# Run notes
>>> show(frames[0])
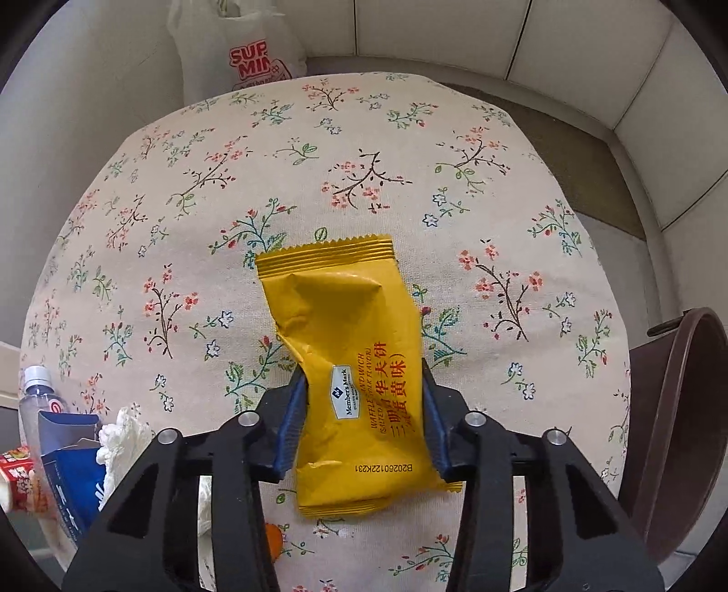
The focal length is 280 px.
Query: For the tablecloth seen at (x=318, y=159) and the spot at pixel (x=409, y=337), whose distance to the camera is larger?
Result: the tablecloth seen at (x=318, y=159)
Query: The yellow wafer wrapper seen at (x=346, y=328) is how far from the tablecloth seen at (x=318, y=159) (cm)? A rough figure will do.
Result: approx. 13 cm
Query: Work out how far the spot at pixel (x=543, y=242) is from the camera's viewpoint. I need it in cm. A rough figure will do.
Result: approx. 16 cm
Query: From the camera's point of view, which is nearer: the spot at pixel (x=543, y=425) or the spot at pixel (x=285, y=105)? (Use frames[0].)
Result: the spot at pixel (x=543, y=425)
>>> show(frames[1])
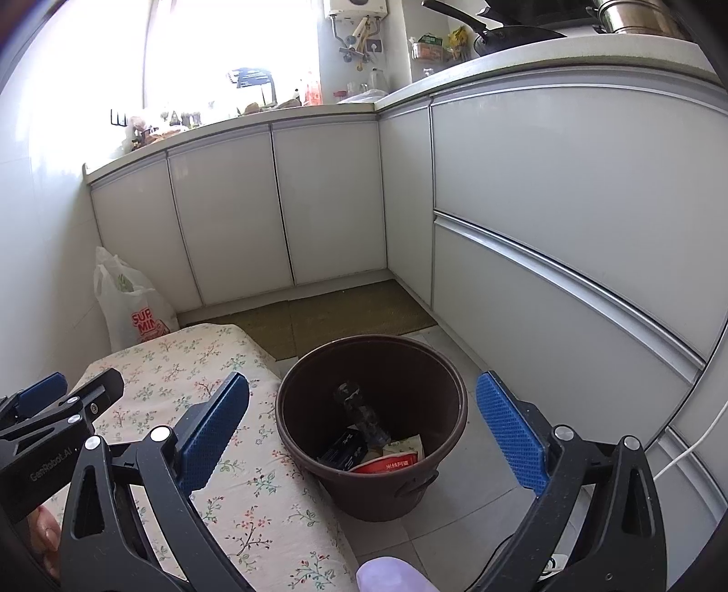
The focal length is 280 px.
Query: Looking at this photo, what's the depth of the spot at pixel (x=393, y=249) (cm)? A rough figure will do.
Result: approx. 112 cm
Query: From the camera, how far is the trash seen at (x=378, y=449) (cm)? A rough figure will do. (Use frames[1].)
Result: approx. 52 cm
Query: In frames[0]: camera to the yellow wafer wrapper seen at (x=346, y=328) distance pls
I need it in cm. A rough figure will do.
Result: approx. 11 cm
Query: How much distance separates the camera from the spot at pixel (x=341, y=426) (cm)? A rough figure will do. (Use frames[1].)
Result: approx. 53 cm
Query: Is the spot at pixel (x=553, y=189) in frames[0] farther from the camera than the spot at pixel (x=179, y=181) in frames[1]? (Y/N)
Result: N
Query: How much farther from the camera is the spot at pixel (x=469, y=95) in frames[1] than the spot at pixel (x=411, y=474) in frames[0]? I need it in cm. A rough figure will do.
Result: 36 cm
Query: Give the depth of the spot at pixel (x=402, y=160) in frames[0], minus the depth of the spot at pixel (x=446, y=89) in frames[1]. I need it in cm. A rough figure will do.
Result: -34 cm
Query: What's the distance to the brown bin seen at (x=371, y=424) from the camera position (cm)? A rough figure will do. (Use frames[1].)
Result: approx. 49 cm
